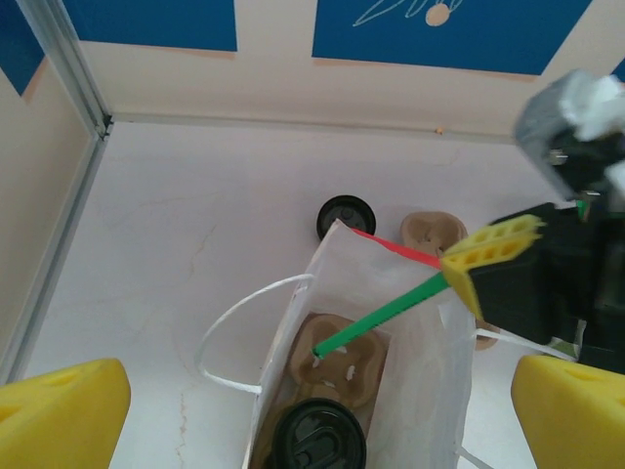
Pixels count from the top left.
The depth at the takeout coffee seen at (317, 441) is 344 mm.
The spot at pixel (234, 229) lies at roughly 606 mm from the camera.
Depth-wise, the brown pulp carrier seen at (337, 366) exceeds the green straw seen at (381, 317) by 209 mm.
